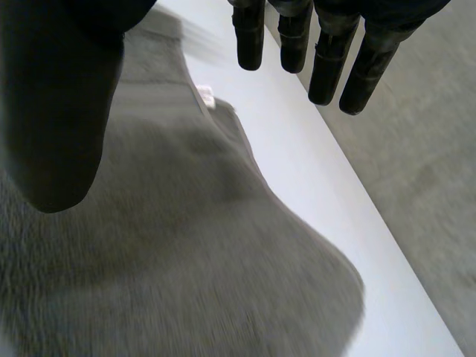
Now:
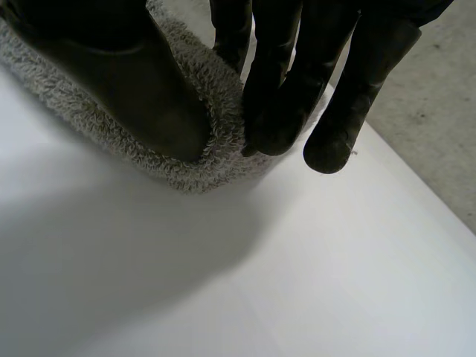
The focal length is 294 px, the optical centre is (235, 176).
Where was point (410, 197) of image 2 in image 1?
out of view
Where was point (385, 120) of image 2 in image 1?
[429, 268]
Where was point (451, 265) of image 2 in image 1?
out of view
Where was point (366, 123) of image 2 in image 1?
[407, 263]
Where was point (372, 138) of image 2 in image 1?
[412, 289]
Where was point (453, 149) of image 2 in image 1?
out of view
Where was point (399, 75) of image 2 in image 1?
[455, 228]
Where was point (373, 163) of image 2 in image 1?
[408, 335]
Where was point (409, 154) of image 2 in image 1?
[450, 314]
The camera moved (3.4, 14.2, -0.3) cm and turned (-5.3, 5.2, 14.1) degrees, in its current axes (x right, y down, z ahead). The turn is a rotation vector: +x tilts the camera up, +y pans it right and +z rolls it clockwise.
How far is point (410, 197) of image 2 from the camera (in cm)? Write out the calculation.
In image 1: out of view, so can't triangulate
Depth by eye ≈ 44.5 cm
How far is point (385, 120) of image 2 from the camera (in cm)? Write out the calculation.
In image 1: (429, 268)
Lens distortion: small
Without the rotation = (429, 268) rotated by (5.3, -5.2, -14.1) degrees = (402, 192)
Disparity in y = 192 - 120 = 72 px
Pixels from centre = 192 - 176 = 16 px
Depth = (focal length * move down - pixels from centre * move ahead) / disparity = (294 * 14.2 - 16 * (-0.3)) / 72 = (4174.8 - (-4.8)) / 72 = 4179.6 / 72 = 58.1 cm
